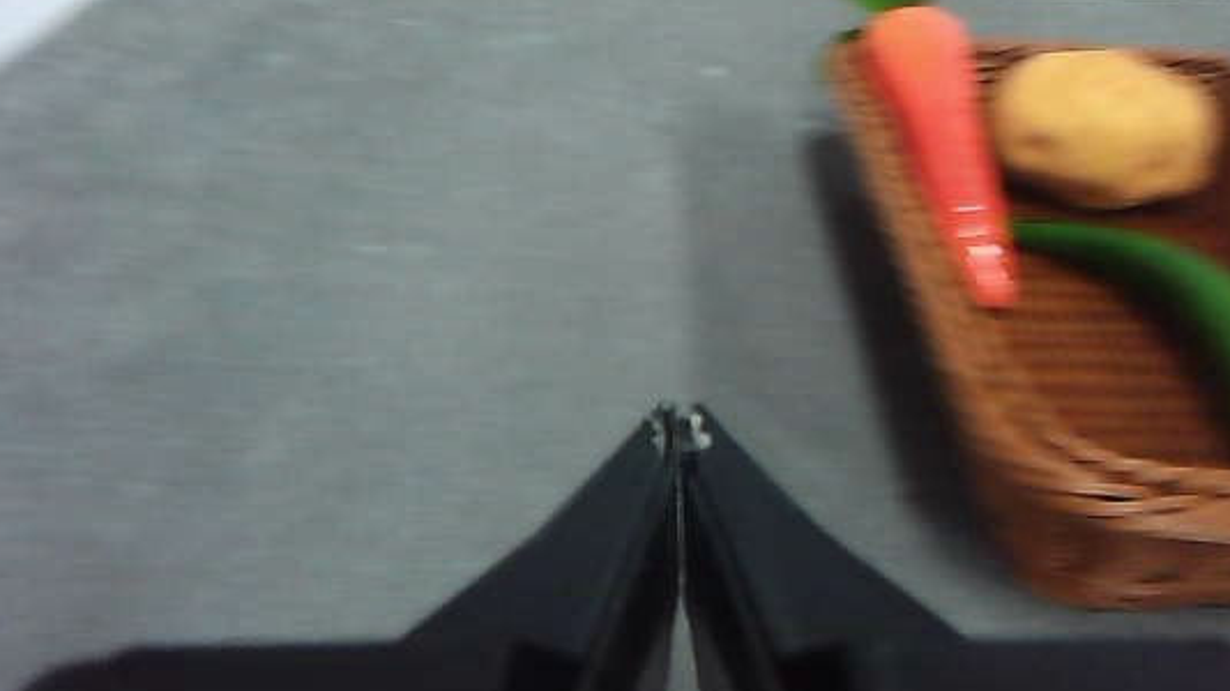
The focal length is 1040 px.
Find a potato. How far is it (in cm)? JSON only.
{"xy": [1106, 127], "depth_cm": 42.1}
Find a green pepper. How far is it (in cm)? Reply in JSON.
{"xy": [1217, 332], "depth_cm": 32.9}
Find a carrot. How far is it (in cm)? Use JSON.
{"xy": [945, 137], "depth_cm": 40.0}
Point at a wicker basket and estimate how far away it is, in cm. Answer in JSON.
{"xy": [1079, 507], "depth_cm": 22.7}
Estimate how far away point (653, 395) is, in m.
0.338
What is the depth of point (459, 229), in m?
0.420
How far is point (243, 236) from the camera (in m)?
0.404
